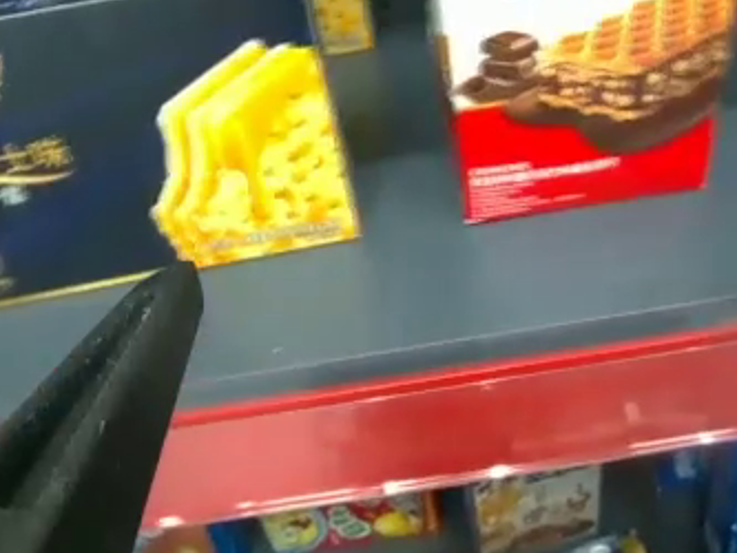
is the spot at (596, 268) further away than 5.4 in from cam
yes
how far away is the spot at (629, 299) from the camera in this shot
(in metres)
0.242 m
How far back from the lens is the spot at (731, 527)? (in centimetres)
49.5 cm
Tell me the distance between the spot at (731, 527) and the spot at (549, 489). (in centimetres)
14.0 cm
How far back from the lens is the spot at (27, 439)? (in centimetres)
8.7 cm
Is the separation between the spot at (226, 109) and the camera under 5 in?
no
